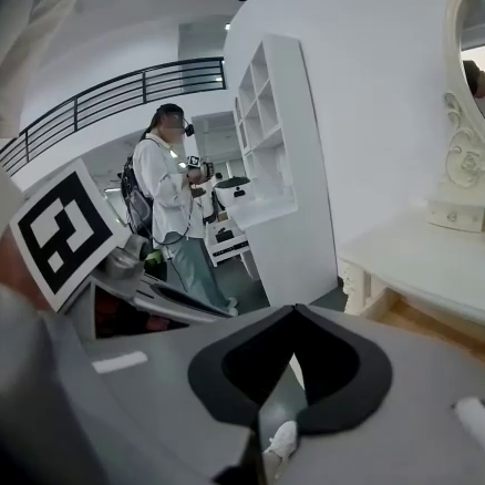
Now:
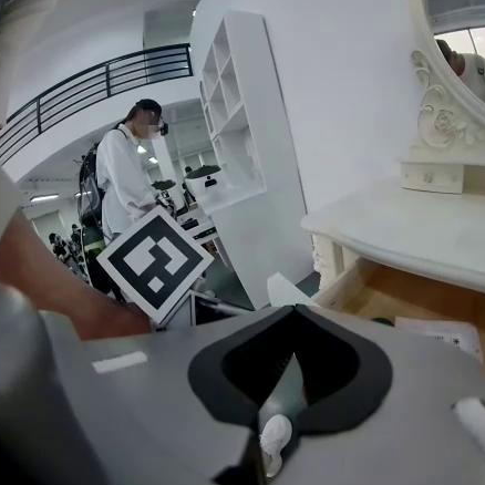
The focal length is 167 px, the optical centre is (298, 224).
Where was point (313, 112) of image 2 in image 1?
[346, 139]
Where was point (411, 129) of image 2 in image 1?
[439, 165]
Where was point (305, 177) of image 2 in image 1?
[334, 199]
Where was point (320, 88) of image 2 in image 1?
[354, 117]
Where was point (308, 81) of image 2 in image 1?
[342, 109]
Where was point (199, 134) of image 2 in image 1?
[229, 144]
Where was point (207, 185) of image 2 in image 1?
[236, 195]
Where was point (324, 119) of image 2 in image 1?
[357, 147]
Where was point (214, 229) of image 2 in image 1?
[246, 243]
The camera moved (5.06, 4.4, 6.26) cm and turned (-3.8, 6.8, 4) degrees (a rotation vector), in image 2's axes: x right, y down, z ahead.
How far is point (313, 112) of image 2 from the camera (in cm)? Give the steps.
Same point in image 1: (346, 139)
Lens distortion: too large to triangulate
Depth ≈ 76.6 cm
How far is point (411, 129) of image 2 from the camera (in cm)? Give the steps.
Same point in image 1: (439, 165)
Lens distortion: too large to triangulate
Depth ≈ 46.2 cm
